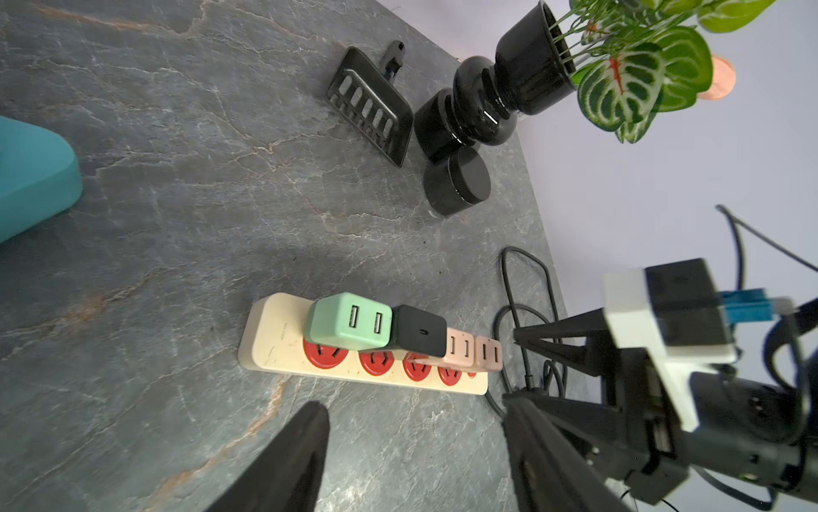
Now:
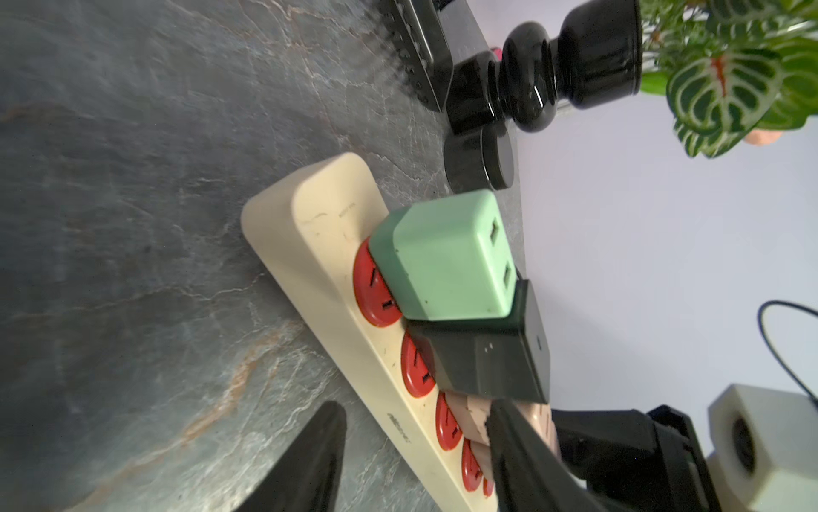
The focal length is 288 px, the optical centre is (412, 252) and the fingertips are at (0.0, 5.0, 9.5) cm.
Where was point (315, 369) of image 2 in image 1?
[329, 381]
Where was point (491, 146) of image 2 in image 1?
[459, 173]
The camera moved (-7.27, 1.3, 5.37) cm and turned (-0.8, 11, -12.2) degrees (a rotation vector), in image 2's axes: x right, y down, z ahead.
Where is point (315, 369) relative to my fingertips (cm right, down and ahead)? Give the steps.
In image 1: (329, 381)
Lens distortion: small
Without the rotation = (329, 381) rotated by (0.8, -11, 12.2) degrees = (238, 359)
Disparity in x = 238 - 315 = -77 px
Pixels from centre = 238 - 412 = -174 px
Depth = (focal length · move right - pixels from centre · move ahead) / disparity = (288 · (-7.27) - (-174) · 5.37) / (-77) = (-2093.76 - (-934.38)) / (-77) = -1159.38 / (-77) = 15.1 cm
Right of the camera ≈ -5.1 cm
Down from the camera ≈ 5.7 cm
From the fingertips = (right, down, depth) - fingertips = (-5.1, 5.7, 15.1) - (0.0, 5.0, 9.5) = (-5.1, 0.7, 5.6) cm
Between the fingers? no
